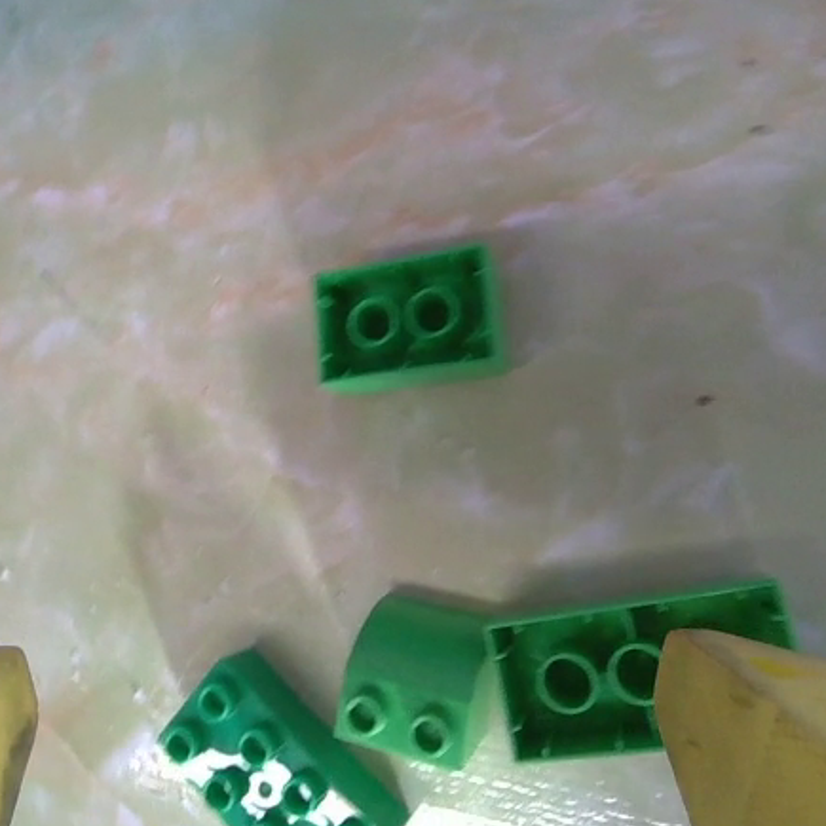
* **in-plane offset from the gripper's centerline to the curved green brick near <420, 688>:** right: 0.8 in, down: 2.5 in
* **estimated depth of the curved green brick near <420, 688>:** 6.8 in
